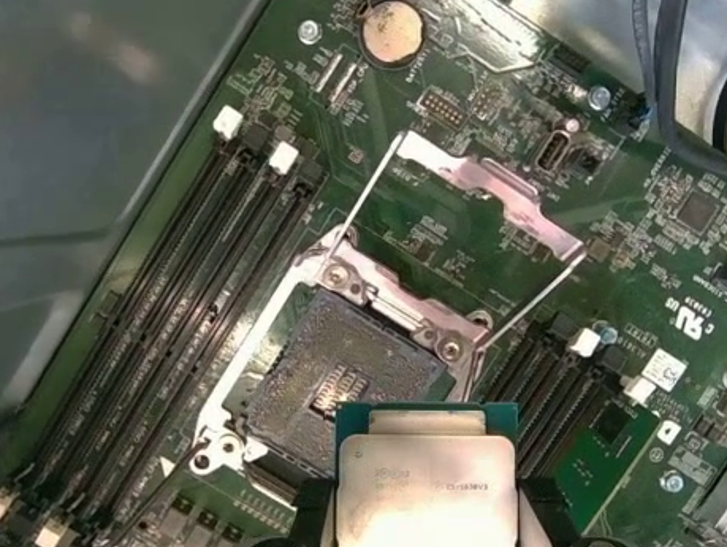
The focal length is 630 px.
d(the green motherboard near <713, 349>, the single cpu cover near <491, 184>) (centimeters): 10.1
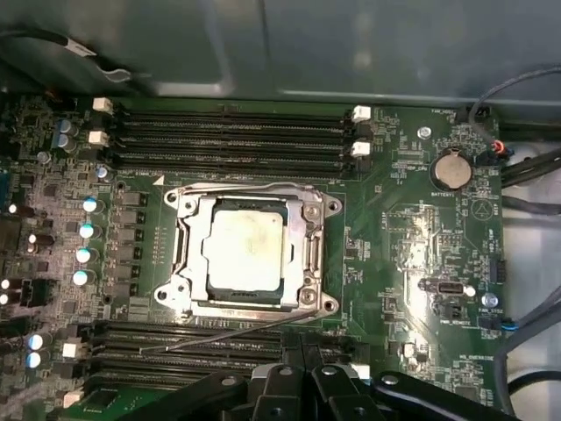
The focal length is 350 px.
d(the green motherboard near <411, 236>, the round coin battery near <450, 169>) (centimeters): 4.3
